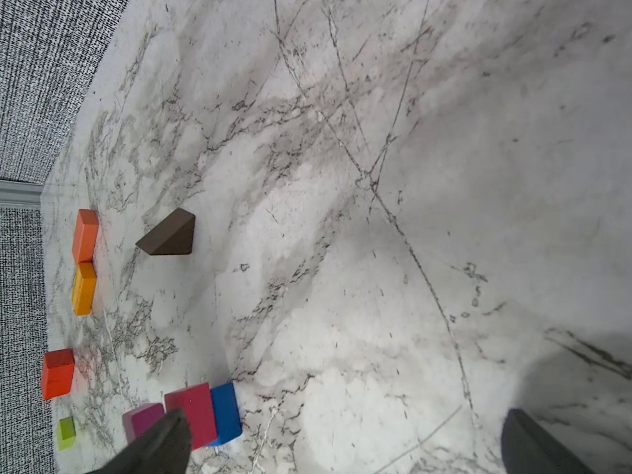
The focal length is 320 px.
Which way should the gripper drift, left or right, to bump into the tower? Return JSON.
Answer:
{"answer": "left"}
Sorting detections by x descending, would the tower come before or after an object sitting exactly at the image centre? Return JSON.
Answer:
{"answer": "after"}
